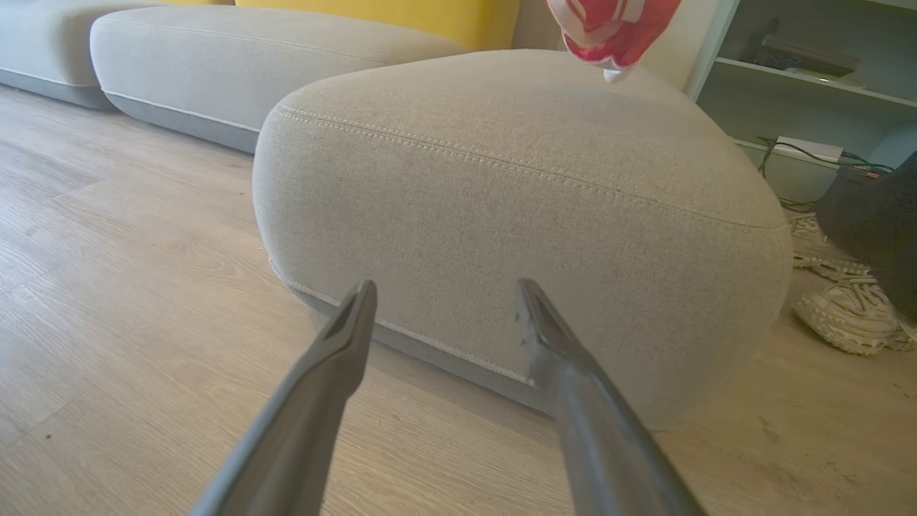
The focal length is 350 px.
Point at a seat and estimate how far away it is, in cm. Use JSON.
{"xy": [501, 179], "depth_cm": 29.8}
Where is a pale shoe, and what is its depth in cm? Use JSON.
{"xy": [838, 322], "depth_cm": 64.2}
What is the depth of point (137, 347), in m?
0.491
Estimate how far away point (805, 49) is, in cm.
112.4
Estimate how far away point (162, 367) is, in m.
0.472
